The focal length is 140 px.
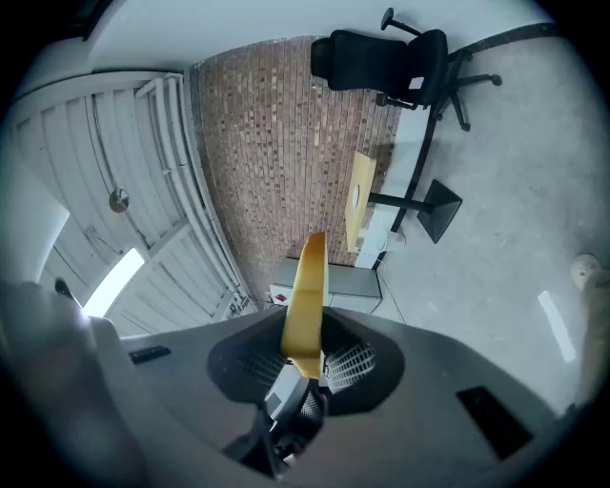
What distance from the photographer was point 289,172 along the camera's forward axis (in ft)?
4.948

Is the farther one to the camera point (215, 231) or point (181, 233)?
point (215, 231)

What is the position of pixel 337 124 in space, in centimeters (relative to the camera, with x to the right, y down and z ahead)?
(29.8, -109.2, 111.8)

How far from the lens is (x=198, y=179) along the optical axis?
156.9 centimetres

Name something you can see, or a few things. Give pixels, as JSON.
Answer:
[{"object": "slice", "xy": [310, 295]}]

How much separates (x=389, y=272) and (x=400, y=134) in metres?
1.594

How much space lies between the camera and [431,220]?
1.009m

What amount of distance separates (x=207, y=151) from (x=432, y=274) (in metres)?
2.760

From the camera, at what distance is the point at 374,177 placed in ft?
4.523

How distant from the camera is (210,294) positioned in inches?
104.02

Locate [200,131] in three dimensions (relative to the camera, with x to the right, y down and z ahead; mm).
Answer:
(-1296, -1352, 1274)

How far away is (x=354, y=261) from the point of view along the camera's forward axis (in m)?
2.228

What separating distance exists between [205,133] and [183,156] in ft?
1.273

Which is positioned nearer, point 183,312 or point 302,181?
point 302,181

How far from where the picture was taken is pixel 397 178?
1288 mm

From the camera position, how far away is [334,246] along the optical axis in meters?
2.102

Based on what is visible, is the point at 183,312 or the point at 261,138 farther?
the point at 183,312

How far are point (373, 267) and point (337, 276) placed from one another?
62.2 cm
